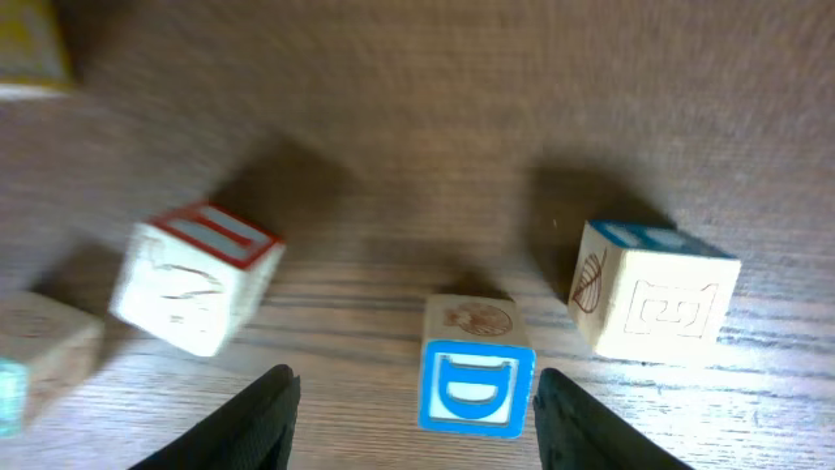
Scanning the photo from the right edge inward, does the red-faced cube seen at (201, 261) show up earlier than the blue-edged block seen at (476, 377)?
A) no
B) yes
A

For someone standing across from the camera and looking straight back at it, is the red-faced cube seen at (201, 261) to the left or right of the blue-edged block seen at (476, 377)?
A) left
B) right
B

